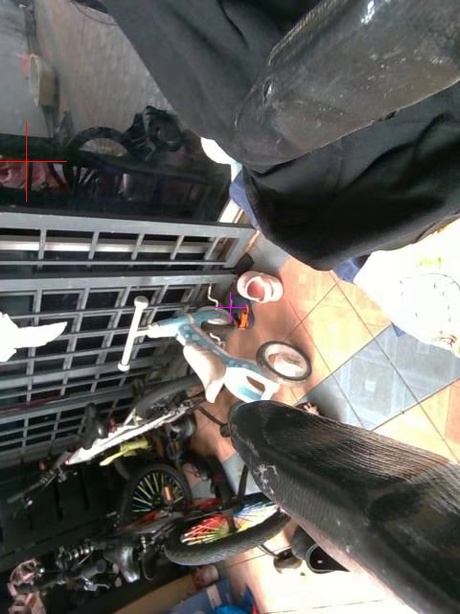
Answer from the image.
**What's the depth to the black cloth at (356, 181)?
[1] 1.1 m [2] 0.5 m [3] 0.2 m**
[3] 0.2 m

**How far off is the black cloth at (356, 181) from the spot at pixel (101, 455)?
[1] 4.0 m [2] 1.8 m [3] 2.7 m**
[2] 1.8 m

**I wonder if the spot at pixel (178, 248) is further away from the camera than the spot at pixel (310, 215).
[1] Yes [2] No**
[1] Yes

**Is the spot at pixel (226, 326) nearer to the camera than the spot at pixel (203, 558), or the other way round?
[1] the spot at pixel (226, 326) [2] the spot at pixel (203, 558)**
[2] the spot at pixel (203, 558)

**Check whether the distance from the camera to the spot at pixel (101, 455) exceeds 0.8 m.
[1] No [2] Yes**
[2] Yes

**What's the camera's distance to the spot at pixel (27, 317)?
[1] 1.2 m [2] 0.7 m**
[1] 1.2 m

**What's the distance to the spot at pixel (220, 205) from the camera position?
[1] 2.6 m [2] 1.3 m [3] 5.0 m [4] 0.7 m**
[2] 1.3 m

